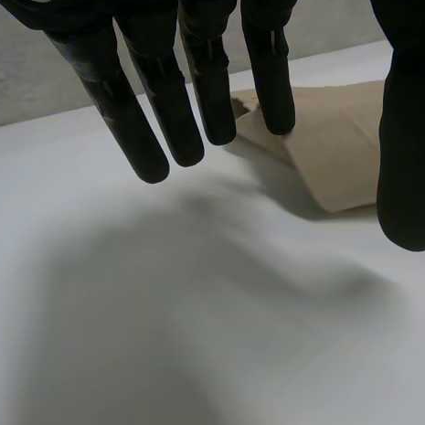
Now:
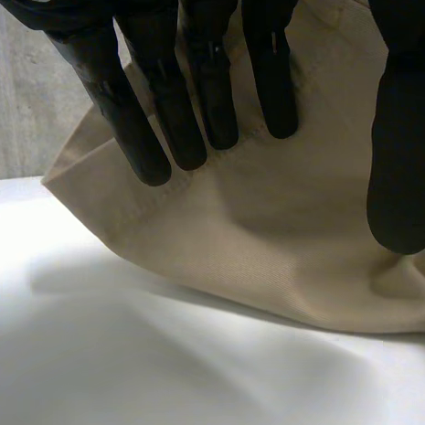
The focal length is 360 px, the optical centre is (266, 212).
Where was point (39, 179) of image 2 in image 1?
hidden
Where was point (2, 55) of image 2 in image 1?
out of view
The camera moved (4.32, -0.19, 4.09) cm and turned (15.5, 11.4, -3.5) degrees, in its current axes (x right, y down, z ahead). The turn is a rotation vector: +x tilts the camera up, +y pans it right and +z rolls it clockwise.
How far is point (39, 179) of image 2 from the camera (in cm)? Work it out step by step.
In image 1: hidden, so can't triangulate
Depth by eye ≈ 46.2 cm
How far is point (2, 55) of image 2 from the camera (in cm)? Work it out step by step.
In image 1: out of view, so can't triangulate
Depth by eye ≈ 43.0 cm
